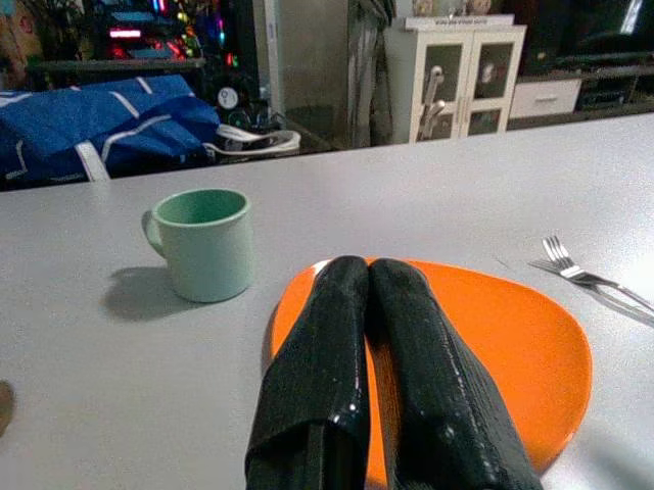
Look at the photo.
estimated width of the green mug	7.8 centimeters.
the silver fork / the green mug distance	36.3 centimeters.
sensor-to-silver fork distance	39.8 centimeters.
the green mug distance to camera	34.9 centimeters.
